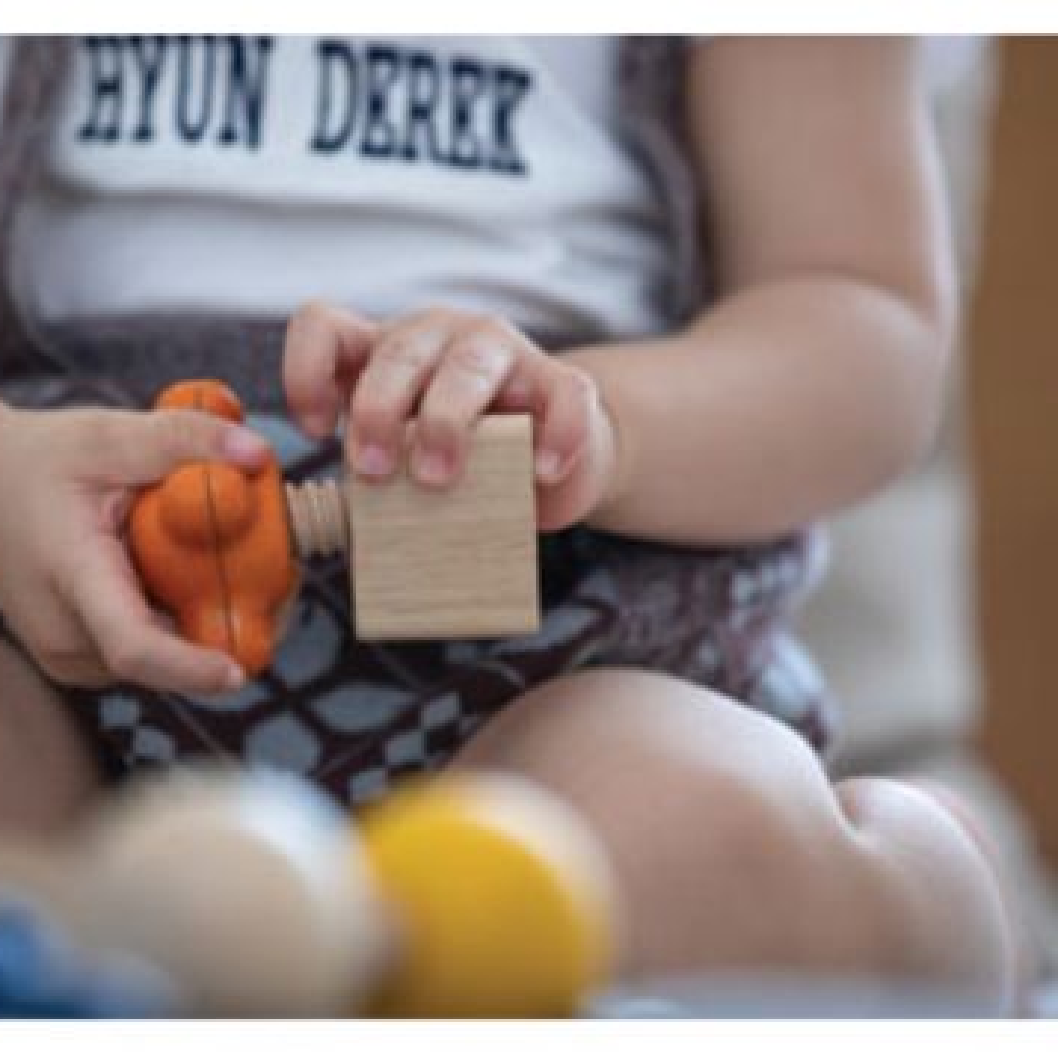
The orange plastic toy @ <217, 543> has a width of 0.032 m.
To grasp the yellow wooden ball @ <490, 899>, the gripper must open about 0.045 m.
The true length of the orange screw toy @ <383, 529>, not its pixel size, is 0.081 m.
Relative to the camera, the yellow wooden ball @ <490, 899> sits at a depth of 0.686 m.
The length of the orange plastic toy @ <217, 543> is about 0.060 m.
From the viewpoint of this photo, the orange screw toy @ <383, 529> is 0.860 m away.
